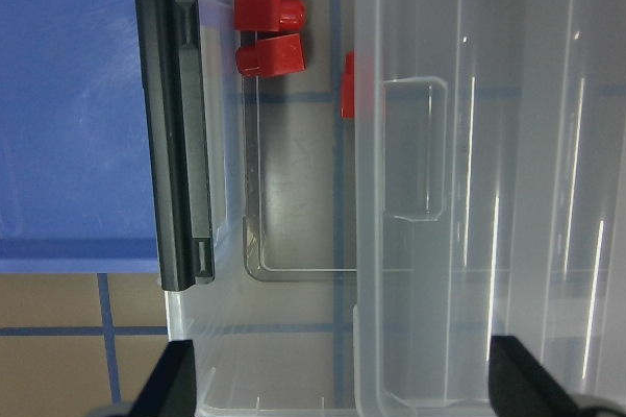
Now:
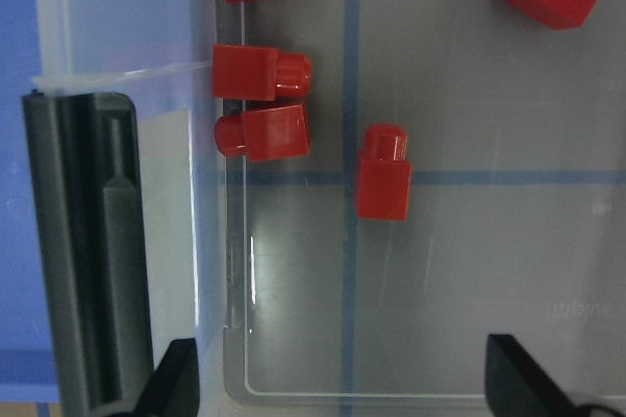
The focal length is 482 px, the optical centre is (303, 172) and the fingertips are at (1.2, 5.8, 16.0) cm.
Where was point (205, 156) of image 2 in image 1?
[229, 75]
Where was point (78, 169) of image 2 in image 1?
[169, 33]
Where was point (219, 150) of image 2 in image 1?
[239, 71]
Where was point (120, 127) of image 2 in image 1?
[189, 14]
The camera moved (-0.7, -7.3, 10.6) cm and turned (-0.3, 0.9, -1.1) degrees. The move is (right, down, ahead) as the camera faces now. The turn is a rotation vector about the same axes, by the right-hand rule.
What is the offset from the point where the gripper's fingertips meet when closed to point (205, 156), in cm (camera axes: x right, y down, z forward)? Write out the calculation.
Same point in image 1: (229, 75)
Lens distortion: small
Corrected for the turn = (229, 75) rotated by (0.3, -0.9, 1.1) degrees = (223, 71)
Parallax in y = 71 - 156 = -85 px
Pixels from centre = 71 - 172 = -101 px
Depth = (focal length × move down - pixels from centre × move ahead) / parallax = (482 × (-7.3) - (-101) × 10.6) / (-85) = (-3518.6 - (-1070.6)) / (-85) = -2448 / (-85) = 28.8 cm
Right of the camera = (x - centre x) × depth / focal length = (205 - 303) × 28.8 / 482 = -5.9 cm
Down from the camera = (y - centre y) × depth / focal length = (156 - 172) × 28.8 / 482 = -1.0 cm
Offset = (right, down, depth) - fingertips = (-5.9, -1.0, 28.8) - (1.2, 5.8, 16.0) = (-7.1, -6.8, 12.8) cm
Between the fingers? no
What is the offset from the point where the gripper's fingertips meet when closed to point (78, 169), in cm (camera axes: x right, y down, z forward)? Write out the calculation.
Same point in image 1: (169, 33)
Lens distortion: small
Corrected for the turn = (169, 33) rotated by (0.3, -0.9, 1.1) degrees = (163, 27)
Parallax in y = 27 - 169 = -142 px
Pixels from centre = 27 - 172 = -145 px
Depth = (focal length × move down - pixels from centre × move ahead) / parallax = (482 × (-7.3) - (-145) × 10.6) / (-142) = (-3518.6 - (-1537)) / (-142) = -1981.6 / (-142) = 14.0 cm
Right of the camera = (x - centre x) × depth / focal length = (78 - 303) × 14.0 / 482 = -6.5 cm
Down from the camera = (y - centre y) × depth / focal length = (169 - 172) × 14.0 / 482 = -0.1 cm
Offset = (right, down, depth) - fingertips = (-6.5, -0.1, 14.0) - (1.2, 5.8, 16.0) = (-7.7, -5.9, -2.0) cm
Between the fingers? no
